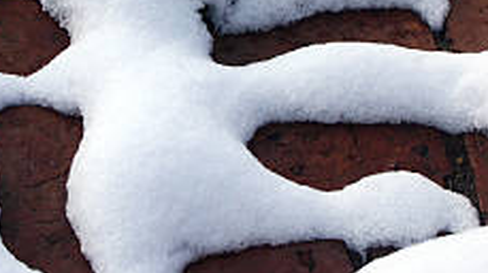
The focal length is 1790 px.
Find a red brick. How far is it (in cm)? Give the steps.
Location: (324, 33)
Endpoints: (214, 47), (423, 24)
Span in pixels = √((423 − 214)² + (47 − 24)²) = 210 px
Actual span ≈ 15.2 cm
Distance from the camera = focal length × actual span / span in pixels = 1790 × 15.2 / 210 = 129.6 cm
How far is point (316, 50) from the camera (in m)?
1.271
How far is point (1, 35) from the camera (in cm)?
128.2
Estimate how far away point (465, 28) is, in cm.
130.0
